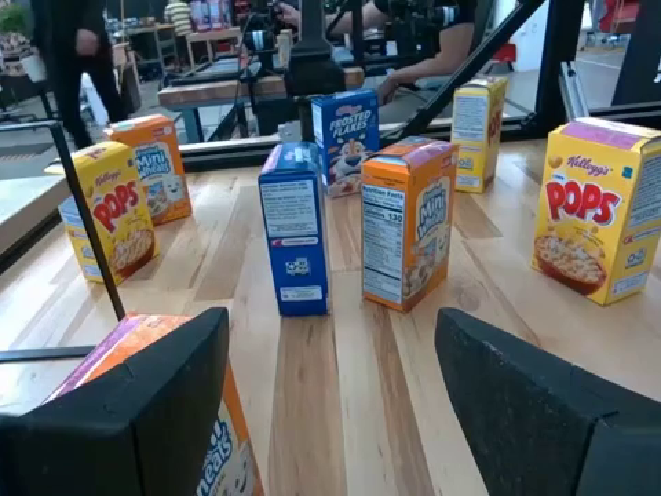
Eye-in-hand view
**Question:** Looking at this frame, should the TCP go left to align with the yellow cereal box @ (x=614, y=160)? Return a boolean.
**Answer:** False

**Question:** How far to go forward till I'm level with the yellow cereal box @ (x=614, y=160)?
**Answer:** Along the gripper's pointing direction, the yellow cereal box @ (x=614, y=160) lies ahead of the fingertips by 206 millimetres.

